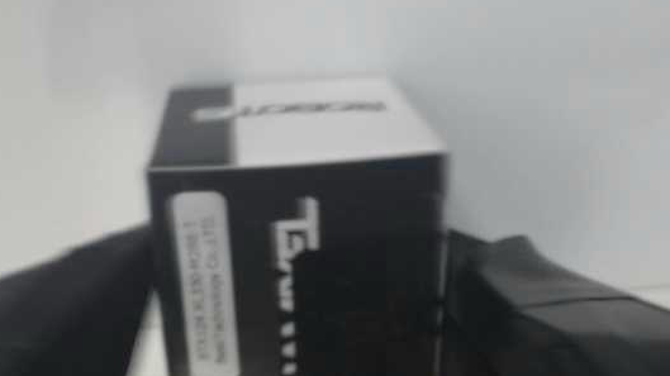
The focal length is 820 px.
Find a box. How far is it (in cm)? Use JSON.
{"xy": [297, 191], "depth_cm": 12.7}
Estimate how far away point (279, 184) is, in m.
0.126
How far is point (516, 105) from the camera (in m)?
0.179
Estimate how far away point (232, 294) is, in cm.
13.3
